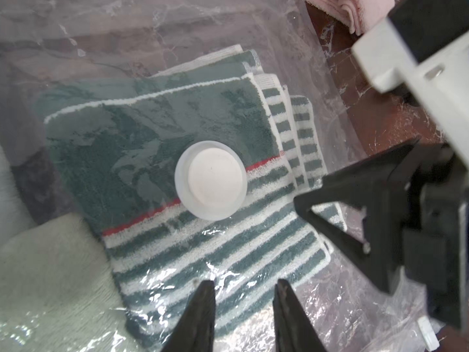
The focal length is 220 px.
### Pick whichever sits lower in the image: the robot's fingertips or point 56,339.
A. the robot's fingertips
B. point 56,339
B

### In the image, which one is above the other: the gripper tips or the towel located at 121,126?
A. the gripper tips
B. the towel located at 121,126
B

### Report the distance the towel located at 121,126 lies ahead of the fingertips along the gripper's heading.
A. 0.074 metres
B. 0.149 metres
A

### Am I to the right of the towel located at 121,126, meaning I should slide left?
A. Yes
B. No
A

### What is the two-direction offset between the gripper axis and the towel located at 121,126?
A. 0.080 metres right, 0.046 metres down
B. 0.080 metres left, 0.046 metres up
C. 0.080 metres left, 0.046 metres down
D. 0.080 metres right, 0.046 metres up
B

